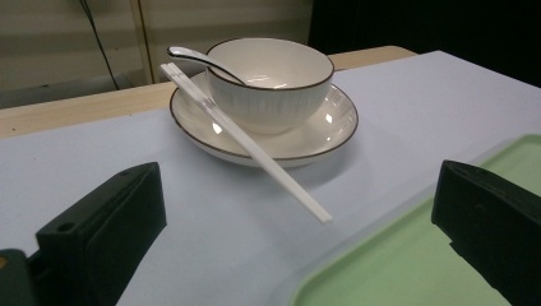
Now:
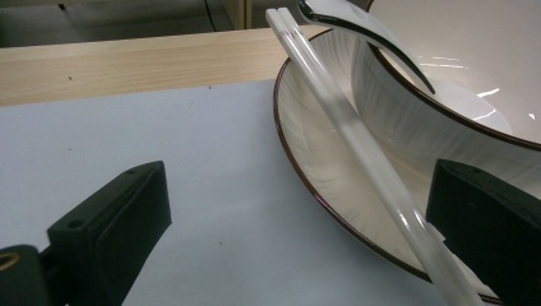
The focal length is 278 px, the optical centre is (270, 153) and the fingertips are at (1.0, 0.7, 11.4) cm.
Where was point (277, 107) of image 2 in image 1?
[172, 109]
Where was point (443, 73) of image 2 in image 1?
[260, 82]
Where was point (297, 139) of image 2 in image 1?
[189, 126]
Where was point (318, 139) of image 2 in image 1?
[201, 126]
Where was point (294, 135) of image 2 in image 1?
[186, 124]
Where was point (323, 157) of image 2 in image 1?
[206, 133]
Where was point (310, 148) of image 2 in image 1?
[198, 131]
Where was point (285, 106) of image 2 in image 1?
[178, 111]
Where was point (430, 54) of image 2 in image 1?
[251, 74]
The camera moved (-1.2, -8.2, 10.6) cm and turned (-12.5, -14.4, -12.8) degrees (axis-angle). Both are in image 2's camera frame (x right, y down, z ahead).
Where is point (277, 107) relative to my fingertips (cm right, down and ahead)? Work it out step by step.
In image 1: (172, 109)
Lens distortion: small
Without the rotation = (172, 109) rotated by (12.5, 14.4, 12.8) degrees = (260, 34)
Parallax in y = 34 − 107 = -73 px
Pixels from centre = 34 − 153 = -119 px
Depth = (focal length × move down − pixels from centre × move ahead) ÷ parallax = (278 × (-8.2) − (-119) × 10.6) ÷ (-73) = (-2279.6 − (-1261.4)) ÷ (-73) = -1018.2 ÷ (-73) = 13.9 cm
Right of the camera = (x − centre x) × depth ÷ focal length = (277 − 270) × 13.9 ÷ 278 = 0.3 cm
Down from the camera = (y − centre y) × depth ÷ focal length = (107 − 153) × 13.9 ÷ 278 = -2.3 cm
Offset = (right, down, depth) − fingertips = (0.3, -2.3, 13.9) − (1.0, 0.7, 11.4) = (-0.7, -3.0, 2.5) cm
Between the fingers? no
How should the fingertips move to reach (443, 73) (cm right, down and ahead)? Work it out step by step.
In image 1: (260, 82)
Lens distortion: small
Without the rotation = (260, 82) rotated by (12.5, 14.4, 12.8) degrees = (358, 17)
Parallax in x = 358 − 443 = -85 px
Pixels from centre = 358 − 270 = 88 px
Depth = (focal length × move right − pixels from centre × move ahead) ÷ parallax = (278 × (-1.2) − 88 × 10.6) ÷ (-85) = (-333.6 − 932.8) ÷ (-85) = -1266.4 ÷ (-85) = 14.9 cm
Right of the camera = (x − centre x) × depth ÷ focal length = (443 − 270) × 14.9 ÷ 278 = 9.3 cm
Down from the camera = (y − centre y) × depth ÷ focal length = (73 − 153) × 14.9 ÷ 278 = -4.3 cm
Offset = (right, down, depth) − fingertips = (9.3, -4.3, 14.9) − (1.0, 0.7, 11.4) = (8.3, -5.0, 3.5) cm
Between the fingers? no
